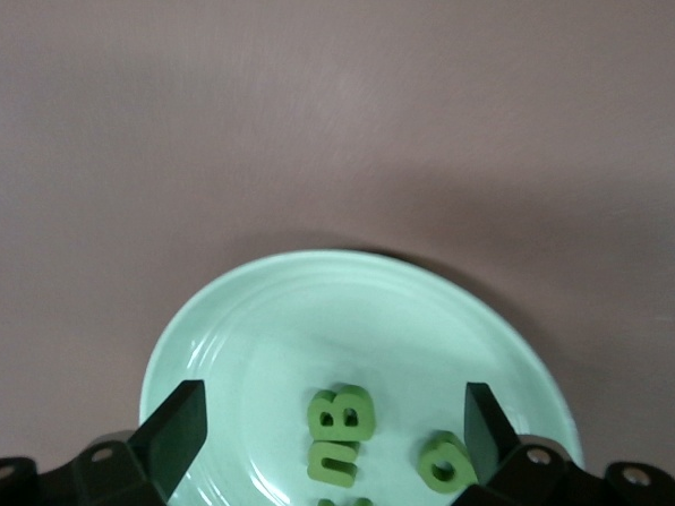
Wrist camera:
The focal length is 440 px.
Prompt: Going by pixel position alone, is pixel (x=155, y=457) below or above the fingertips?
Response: In the frame, pixel (x=155, y=457) is below the fingertips.

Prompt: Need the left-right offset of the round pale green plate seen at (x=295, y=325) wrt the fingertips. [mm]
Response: 22mm left or so.

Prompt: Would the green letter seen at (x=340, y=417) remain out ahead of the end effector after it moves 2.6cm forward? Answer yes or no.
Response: yes

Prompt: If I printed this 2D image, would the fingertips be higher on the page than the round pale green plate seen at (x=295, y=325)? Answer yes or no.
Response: No.

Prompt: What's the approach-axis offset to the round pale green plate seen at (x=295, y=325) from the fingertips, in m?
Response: Roughly 0.05m.

